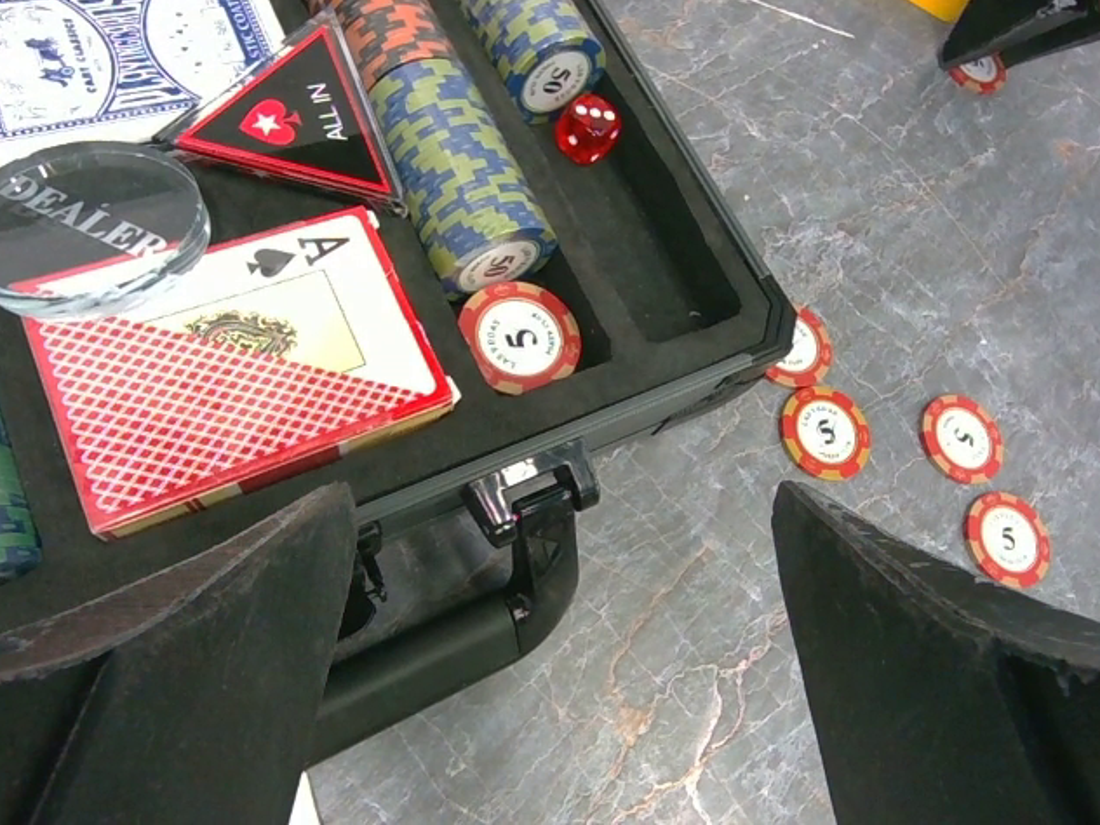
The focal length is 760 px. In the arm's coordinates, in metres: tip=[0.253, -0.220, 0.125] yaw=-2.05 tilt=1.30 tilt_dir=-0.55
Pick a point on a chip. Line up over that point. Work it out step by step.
Chip: pixel (825, 429)
Going straight down, the gripper lands at: (493, 588)
Error right in the picture ≈ 0.134 m
Error up in the picture ≈ 0.071 m
Picture right, in the arm's axes = (cos(yaw), sin(yaw)) = (cos(-2.05), sin(-2.05)) = (-0.461, -0.887)
Picture up, in the arm's axes = (-sin(yaw), cos(yaw)) = (0.887, -0.461)
Move = error right × picture right + error up × picture up = 0.134 × (-0.461, -0.887) + 0.071 × (0.887, -0.461) = (0.001, -0.152) m
Goal = tip + move = (0.253, -0.220) + (0.001, -0.152) = (0.254, -0.372) m
Length of the move = √(0.001² + (-0.152)²) = 0.152 m
Lined up before moving (within 0.02 m)? 0.152 ≥ 0.02, so no
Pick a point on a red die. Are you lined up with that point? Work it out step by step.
Red die: pixel (590, 124)
Going straight down, the gripper lands at: (493, 588)
Error right in the picture ≈ 0.024 m
Error up in the picture ≈ 0.159 m
Picture right, in the arm's axes = (cos(yaw), sin(yaw)) = (cos(-2.05), sin(-2.05)) = (-0.461, -0.887)
Picture up, in the arm's axes = (-sin(yaw), cos(yaw)) = (0.887, -0.461)
Move = error right × picture right + error up × picture up = 0.024 × (-0.461, -0.887) + 0.159 × (0.887, -0.461) = (0.130, -0.095) m
Goal = tip + move = (0.253, -0.220) + (0.130, -0.095) = (0.383, -0.315) m
Length of the move = √(0.130² + (-0.095)²) = 0.161 m
Lined up (within 0.02 m)? 0.161 ≥ 0.02, so no
